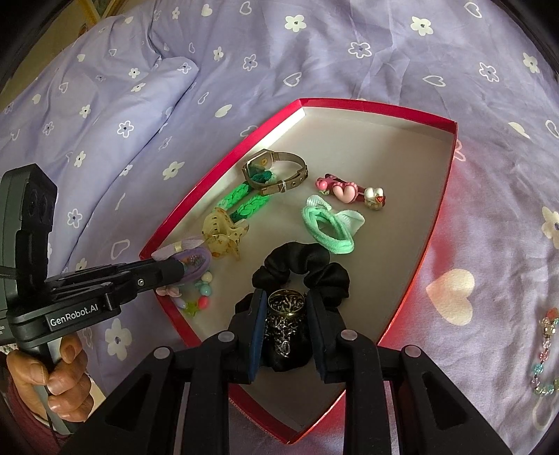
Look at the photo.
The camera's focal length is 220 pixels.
1. Given the spot at (454, 210) and the spot at (310, 382), return the one closer to the camera.
the spot at (310, 382)
2. What's farther from the viewpoint: the spot at (437, 157) or the spot at (327, 102)?
the spot at (327, 102)
3. Tell me which of the spot at (168, 253) and the spot at (245, 358) sits nearer to the lens.
the spot at (245, 358)
4. Estimate the camera's range to the spot at (394, 259).
~0.126 metres
5. The spot at (168, 253) is how far from the spot at (394, 259)?
~0.167 metres
